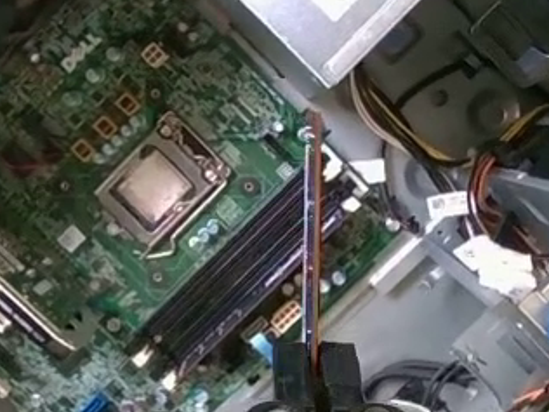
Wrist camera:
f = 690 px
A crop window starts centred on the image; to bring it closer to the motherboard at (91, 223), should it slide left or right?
left
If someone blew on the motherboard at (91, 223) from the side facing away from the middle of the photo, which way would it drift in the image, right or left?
right
